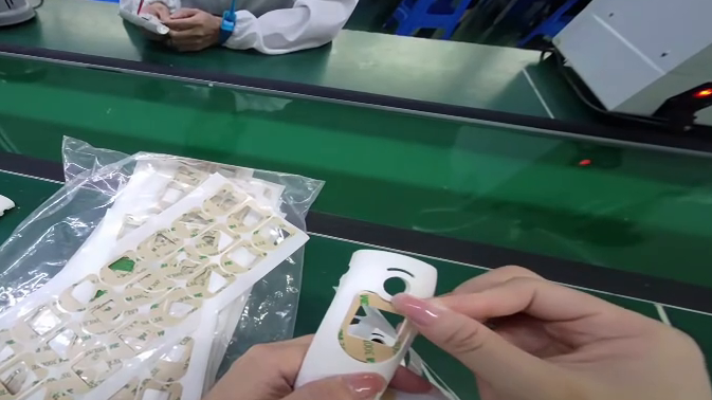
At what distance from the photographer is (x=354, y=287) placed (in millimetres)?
178

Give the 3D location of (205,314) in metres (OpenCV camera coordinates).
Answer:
(-0.105, 0.117, 0.228)

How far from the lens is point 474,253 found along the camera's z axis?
42.5cm

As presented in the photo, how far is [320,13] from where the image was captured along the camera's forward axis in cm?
69.9

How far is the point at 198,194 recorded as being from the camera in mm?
292

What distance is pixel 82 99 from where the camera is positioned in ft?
2.41

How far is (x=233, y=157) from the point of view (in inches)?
43.69

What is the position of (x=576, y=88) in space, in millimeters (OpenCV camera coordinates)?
(322, -235, 831)

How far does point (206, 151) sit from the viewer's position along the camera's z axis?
1031 mm

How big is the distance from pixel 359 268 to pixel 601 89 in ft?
2.36

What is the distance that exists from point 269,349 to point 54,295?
18.5 centimetres

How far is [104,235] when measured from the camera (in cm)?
23.4

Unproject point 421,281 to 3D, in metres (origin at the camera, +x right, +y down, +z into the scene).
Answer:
(0.030, 0.054, 0.190)

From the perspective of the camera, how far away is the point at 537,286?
182 mm
